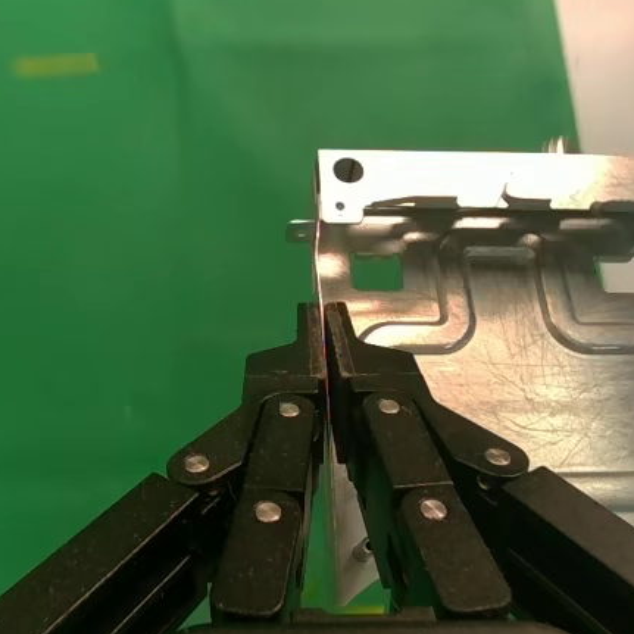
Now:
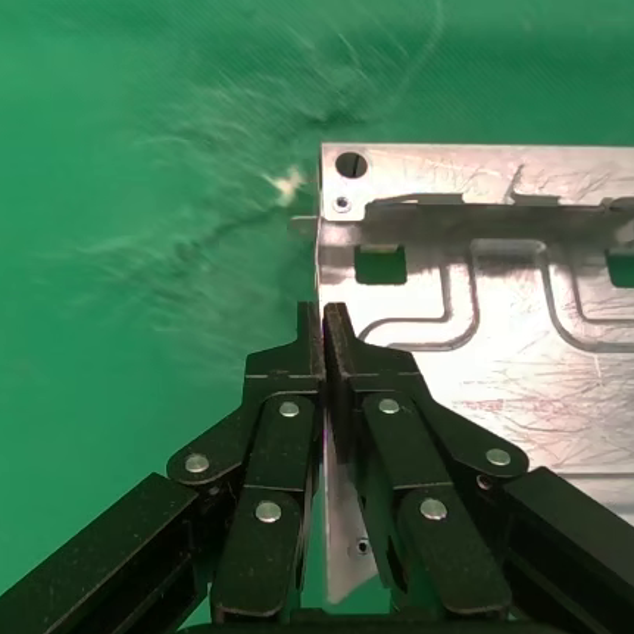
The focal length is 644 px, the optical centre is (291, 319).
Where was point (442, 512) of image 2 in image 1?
on the gripper
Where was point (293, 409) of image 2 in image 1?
on the gripper
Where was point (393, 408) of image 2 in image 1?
on the gripper
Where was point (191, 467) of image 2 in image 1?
on the gripper
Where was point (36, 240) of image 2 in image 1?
hidden
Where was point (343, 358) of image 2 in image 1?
on the gripper
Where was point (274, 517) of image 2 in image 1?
on the gripper
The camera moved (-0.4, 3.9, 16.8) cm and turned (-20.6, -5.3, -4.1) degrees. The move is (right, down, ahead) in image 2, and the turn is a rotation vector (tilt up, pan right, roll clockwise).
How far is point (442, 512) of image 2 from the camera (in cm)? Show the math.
Same point in image 1: it moves with the camera, so can't triangulate
Depth by eye ≈ 8.7 cm
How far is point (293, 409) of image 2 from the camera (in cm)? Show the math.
Same point in image 1: it moves with the camera, so can't triangulate
Depth by eye ≈ 11.4 cm
